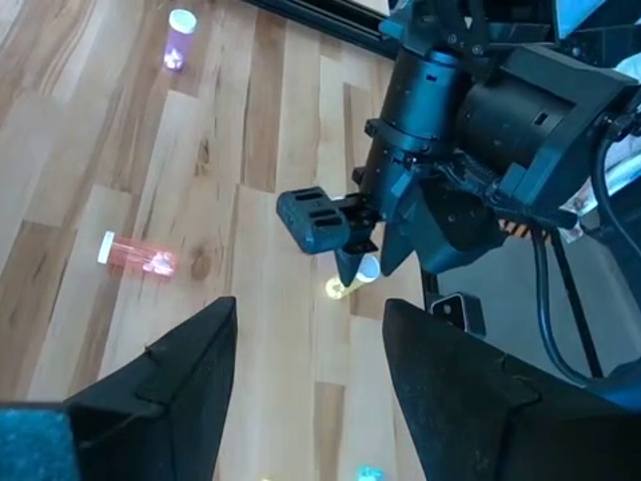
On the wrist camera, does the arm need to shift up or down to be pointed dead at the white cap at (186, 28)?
up
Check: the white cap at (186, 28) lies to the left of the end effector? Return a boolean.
true
